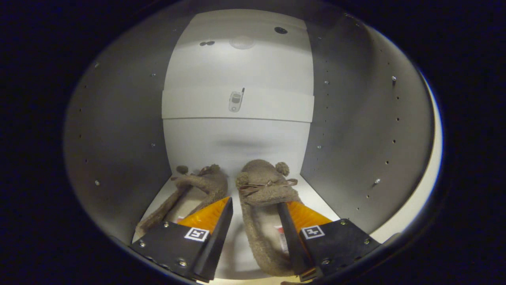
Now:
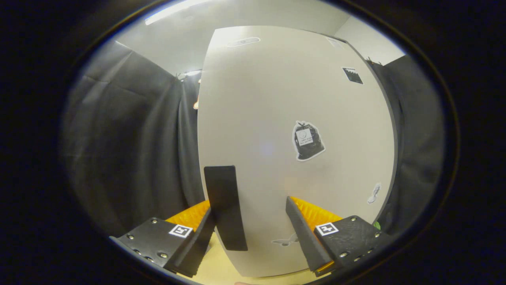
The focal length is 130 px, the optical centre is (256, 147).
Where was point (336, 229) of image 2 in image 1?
on the gripper
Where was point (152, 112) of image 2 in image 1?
out of view
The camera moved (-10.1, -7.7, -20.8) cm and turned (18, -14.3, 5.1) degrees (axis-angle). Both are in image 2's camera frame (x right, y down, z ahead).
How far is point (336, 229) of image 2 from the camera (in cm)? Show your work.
In image 1: it moves with the camera, so can't triangulate
Depth ≈ 5.7 cm
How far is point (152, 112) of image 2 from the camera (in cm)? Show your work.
In image 1: out of view, so can't triangulate
Depth ≈ 57.2 cm
